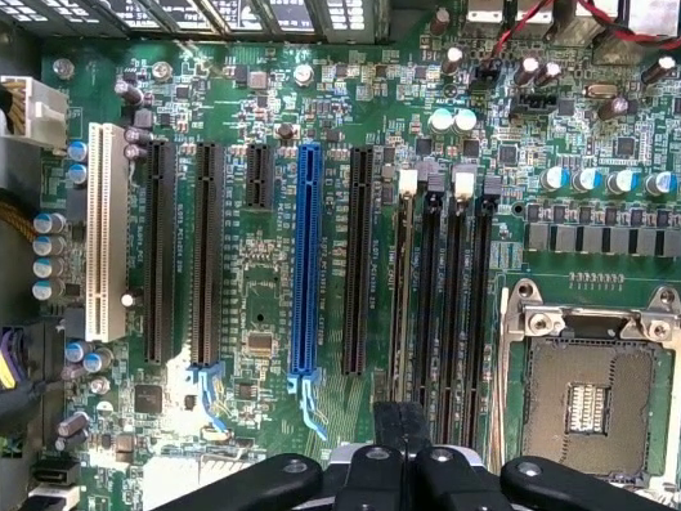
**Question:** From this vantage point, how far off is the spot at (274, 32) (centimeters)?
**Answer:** 20.1 centimeters

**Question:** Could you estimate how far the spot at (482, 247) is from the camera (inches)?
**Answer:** 7.8 inches

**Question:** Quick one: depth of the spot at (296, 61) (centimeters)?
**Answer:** 20.6 centimeters

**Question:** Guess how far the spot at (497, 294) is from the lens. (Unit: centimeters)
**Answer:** 20.1 centimeters

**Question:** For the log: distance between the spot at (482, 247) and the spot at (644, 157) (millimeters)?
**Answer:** 73 millimeters

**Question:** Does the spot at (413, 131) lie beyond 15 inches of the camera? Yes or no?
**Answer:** no

